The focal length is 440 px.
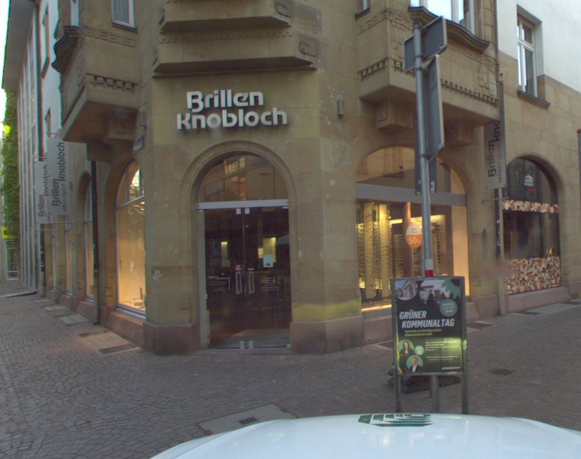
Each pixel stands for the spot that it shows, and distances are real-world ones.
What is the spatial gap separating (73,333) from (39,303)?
9261 mm

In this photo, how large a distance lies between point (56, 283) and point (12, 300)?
5.96 ft

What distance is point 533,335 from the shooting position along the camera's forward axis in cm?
654

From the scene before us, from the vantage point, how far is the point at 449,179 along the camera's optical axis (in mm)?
9348

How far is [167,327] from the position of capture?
23.6ft

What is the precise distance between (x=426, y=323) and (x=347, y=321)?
2936mm

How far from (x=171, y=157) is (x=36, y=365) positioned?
3537 millimetres

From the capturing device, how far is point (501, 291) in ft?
28.6

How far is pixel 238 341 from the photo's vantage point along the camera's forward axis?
785 cm

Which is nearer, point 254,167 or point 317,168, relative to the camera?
point 317,168

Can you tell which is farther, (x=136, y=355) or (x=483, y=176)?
(x=483, y=176)

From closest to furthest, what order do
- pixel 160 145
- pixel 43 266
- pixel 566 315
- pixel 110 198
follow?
pixel 160 145
pixel 566 315
pixel 110 198
pixel 43 266

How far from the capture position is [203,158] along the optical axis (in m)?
7.21

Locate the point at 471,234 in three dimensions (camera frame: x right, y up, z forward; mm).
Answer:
(3801, -104, 8627)

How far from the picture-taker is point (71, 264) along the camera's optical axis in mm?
14699

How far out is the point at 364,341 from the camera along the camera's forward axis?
6.87m

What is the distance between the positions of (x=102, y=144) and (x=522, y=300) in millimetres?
9517

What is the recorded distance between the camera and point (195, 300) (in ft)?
24.0

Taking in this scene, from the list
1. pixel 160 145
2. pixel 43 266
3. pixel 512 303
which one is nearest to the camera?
pixel 160 145

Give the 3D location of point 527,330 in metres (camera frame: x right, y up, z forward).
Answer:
(4.15, -1.76, 7.01)

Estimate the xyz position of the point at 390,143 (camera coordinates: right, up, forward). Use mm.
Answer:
(1770, 1478, 7504)

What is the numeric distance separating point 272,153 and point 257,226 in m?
19.1

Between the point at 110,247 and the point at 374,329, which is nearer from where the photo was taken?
the point at 374,329
